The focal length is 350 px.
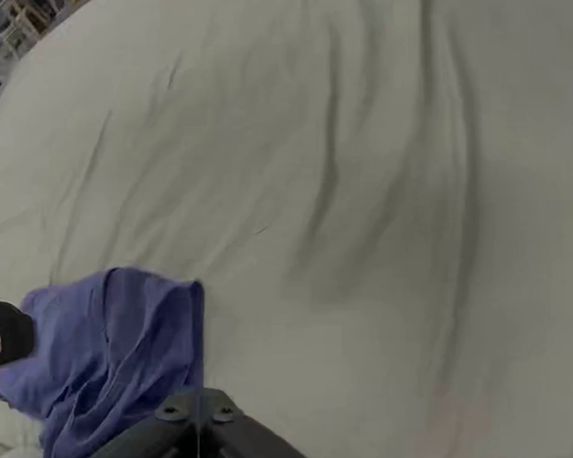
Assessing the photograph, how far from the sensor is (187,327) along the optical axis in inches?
11.13

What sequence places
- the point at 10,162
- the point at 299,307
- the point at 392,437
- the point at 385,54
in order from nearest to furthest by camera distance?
the point at 392,437 → the point at 299,307 → the point at 385,54 → the point at 10,162

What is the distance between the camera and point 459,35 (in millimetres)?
323

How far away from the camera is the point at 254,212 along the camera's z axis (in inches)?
12.56

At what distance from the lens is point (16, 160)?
59.5 centimetres

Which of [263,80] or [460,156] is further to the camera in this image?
[263,80]

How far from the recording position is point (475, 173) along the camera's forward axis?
0.265m

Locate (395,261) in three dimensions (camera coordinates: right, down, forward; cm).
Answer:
(8.5, 2.3, 26.1)

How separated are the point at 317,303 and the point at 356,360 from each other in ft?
0.174

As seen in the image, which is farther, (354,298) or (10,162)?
(10,162)

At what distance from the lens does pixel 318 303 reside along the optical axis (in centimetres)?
26.8

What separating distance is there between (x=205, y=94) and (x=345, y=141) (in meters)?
0.207

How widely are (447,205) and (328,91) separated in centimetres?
17.1

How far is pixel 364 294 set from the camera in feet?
0.849

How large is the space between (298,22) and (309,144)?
214mm

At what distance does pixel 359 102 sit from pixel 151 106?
294 mm

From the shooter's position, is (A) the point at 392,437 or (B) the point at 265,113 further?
(B) the point at 265,113

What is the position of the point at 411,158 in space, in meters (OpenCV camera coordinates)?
(0.109, -0.060, 0.290)

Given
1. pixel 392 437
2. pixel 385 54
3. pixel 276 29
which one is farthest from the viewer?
pixel 276 29

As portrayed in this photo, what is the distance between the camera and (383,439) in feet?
0.699

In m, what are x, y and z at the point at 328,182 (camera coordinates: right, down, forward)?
(0.038, -0.041, 0.307)

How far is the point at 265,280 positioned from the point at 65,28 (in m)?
1.307

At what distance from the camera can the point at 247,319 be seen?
0.281 meters
